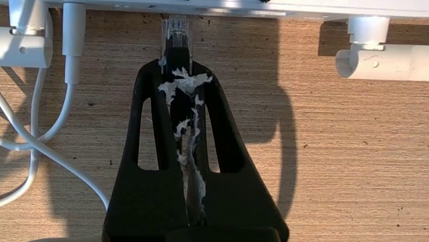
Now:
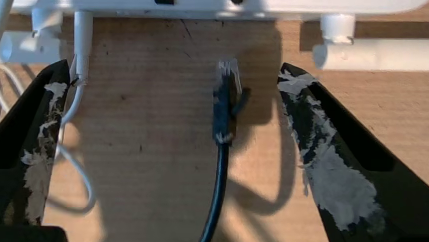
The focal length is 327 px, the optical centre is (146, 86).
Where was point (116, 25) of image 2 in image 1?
[111, 21]
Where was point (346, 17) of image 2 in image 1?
[380, 20]
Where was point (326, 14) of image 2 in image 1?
[358, 15]
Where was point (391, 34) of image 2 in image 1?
[416, 39]
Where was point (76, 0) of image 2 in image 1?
out of view
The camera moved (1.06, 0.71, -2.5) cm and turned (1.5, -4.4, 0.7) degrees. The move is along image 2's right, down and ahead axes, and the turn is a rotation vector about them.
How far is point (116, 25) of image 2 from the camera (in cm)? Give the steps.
Match in image 1: (111, 21)
Lens distortion: small
Corrected for the turn = (111, 21) rotated by (-1.5, 4.4, -0.7) degrees = (136, 30)
Disparity in x = 136 − 116 = 20 px
Pixels from centre = 136 − 146 = -10 px
Depth = (focal length × move right − pixels from centre × move ahead) / disparity = (327 × 1.06 − (-10) × (-2.5)) / 20 = (346.62 − 25) / 20 = 321.62 / 20 = 16.1 cm
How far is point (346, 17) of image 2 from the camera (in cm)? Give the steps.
Match in image 1: (380, 20)
Lens distortion: small
Corrected for the turn = (380, 20) rotated by (-1.5, 4.4, -0.7) degrees = (418, 22)
Disparity in x = 418 − 346 = 72 px
Pixels from centre = 418 − 146 = 272 px
Depth = (focal length × move right − pixels from centre × move ahead) / disparity = (327 × 1.06 − 272 × (-2.5)) / 72 = (346.62 − (-680)) / 72 = 1026.62 / 72 = 14.3 cm
